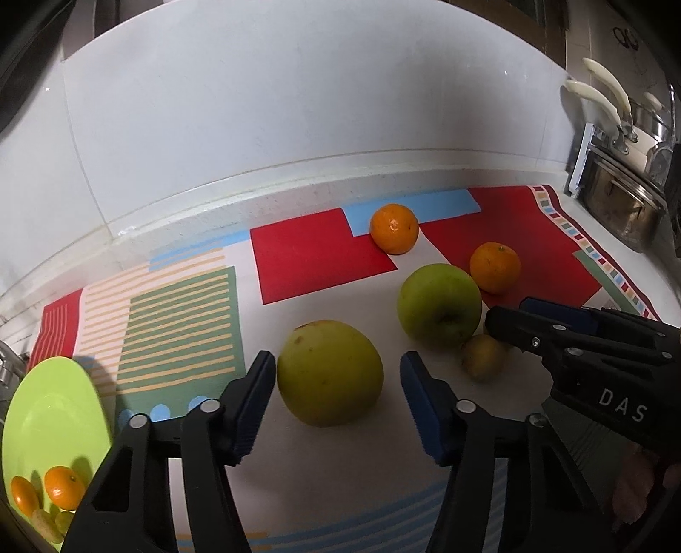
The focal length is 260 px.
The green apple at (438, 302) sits 0.126 m from the camera.
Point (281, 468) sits 0.105 m from the camera.
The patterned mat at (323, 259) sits 0.206 m from the camera.
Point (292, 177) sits 0.223 m from the camera.
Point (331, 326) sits 0.112 m from the camera.
